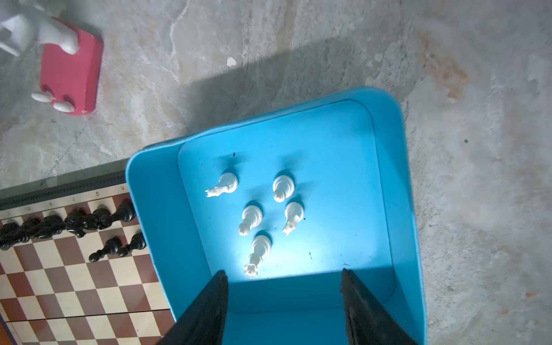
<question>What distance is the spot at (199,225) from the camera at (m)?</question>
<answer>0.199 meters or so.</answer>
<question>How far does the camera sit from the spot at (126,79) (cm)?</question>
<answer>18.5 centimeters or so.</answer>
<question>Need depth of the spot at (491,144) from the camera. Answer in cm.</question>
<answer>Approximately 15.4 centimeters.</answer>
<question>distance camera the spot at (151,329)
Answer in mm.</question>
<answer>I'd say 217 millimeters.</answer>
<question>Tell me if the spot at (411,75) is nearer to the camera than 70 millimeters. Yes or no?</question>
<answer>No</answer>
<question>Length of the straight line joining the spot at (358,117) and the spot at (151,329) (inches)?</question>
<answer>Best guess: 11.9 inches.</answer>
